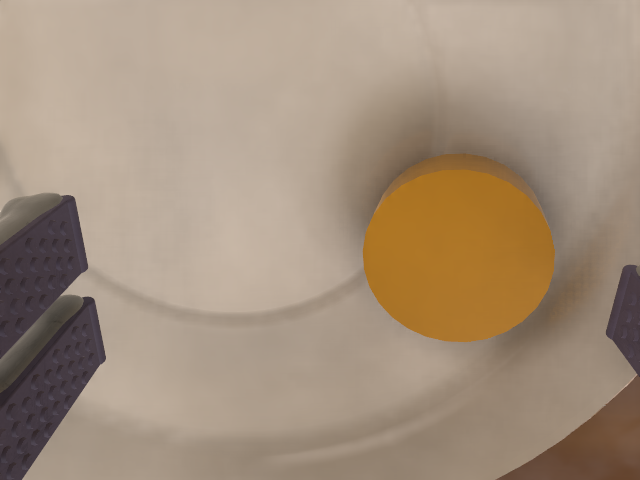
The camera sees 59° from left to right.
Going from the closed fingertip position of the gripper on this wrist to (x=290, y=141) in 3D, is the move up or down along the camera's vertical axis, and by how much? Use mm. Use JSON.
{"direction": "up", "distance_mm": 39}

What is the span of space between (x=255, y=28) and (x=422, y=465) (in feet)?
0.454

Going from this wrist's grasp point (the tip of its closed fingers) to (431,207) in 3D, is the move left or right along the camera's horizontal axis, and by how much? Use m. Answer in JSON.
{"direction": "right", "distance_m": 0.022}

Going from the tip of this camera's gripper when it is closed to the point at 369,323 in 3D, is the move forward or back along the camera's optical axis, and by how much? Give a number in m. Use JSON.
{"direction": "forward", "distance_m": 0.046}

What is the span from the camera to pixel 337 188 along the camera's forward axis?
0.537ft

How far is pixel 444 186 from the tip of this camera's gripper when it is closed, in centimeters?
3.6

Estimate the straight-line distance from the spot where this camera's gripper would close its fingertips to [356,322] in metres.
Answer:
0.049

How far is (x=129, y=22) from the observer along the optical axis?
14.7 centimetres

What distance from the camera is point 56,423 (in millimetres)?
121

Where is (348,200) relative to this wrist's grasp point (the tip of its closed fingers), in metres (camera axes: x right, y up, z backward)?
(0.002, 0.023, -0.033)

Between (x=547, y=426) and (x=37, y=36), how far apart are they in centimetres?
17.6

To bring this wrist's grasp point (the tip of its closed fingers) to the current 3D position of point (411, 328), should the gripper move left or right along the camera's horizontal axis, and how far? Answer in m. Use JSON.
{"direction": "right", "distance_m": 0.019}

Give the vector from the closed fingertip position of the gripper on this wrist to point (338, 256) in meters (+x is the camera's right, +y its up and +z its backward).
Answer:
(-0.001, 0.007, -0.041)

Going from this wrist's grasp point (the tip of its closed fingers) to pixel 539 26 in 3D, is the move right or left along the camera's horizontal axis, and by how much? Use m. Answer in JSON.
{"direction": "right", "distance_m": 0.046}

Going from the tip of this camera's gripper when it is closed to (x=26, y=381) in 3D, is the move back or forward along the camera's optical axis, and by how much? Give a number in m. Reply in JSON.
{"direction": "back", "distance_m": 0.022}

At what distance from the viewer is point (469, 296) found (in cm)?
14.9

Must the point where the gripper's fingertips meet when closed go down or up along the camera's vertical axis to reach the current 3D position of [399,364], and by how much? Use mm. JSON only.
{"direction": "down", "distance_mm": 28}

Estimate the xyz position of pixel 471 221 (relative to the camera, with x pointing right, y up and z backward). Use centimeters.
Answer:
(3.8, 0.5, -14.2)

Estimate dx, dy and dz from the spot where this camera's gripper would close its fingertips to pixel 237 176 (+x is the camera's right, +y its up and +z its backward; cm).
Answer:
(-3.0, 3.0, -3.2)

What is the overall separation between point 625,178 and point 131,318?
15.0 cm
